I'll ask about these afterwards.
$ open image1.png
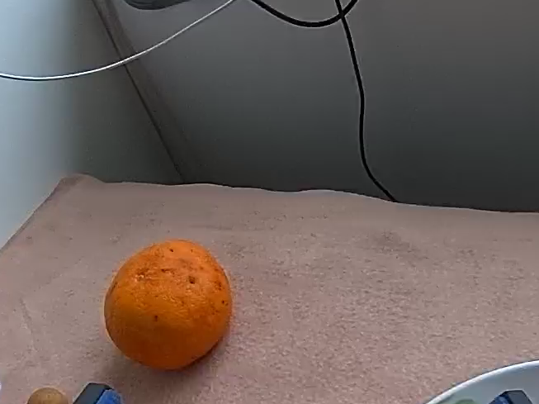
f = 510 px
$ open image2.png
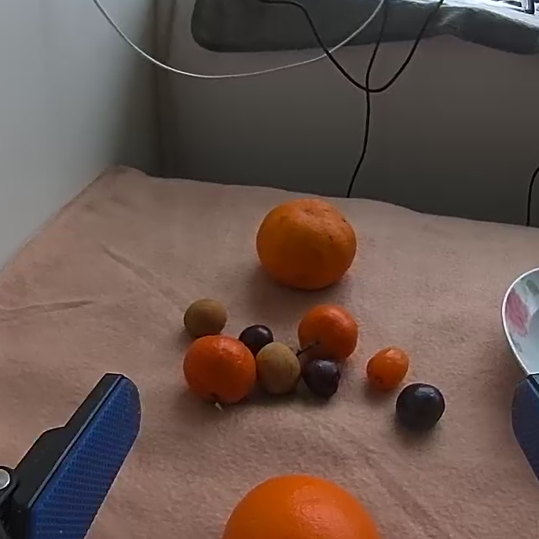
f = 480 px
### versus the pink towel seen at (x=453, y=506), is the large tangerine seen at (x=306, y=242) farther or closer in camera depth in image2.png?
Farther.

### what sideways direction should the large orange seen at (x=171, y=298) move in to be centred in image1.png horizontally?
Right.

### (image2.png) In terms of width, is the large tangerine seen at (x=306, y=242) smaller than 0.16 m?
Yes.

